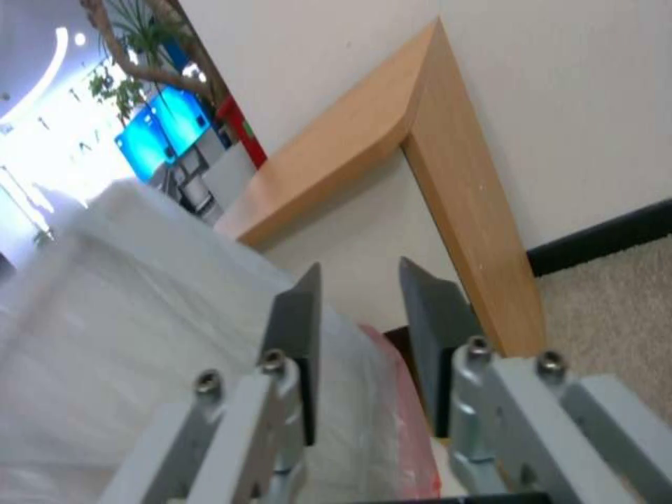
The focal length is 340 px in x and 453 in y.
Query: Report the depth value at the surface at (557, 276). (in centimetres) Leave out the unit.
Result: 68.9
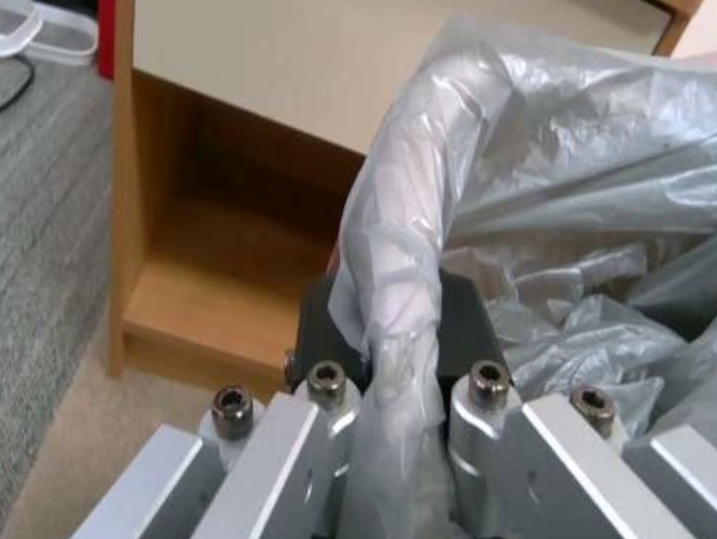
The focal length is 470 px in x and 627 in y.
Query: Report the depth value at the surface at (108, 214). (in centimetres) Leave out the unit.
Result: 63.5
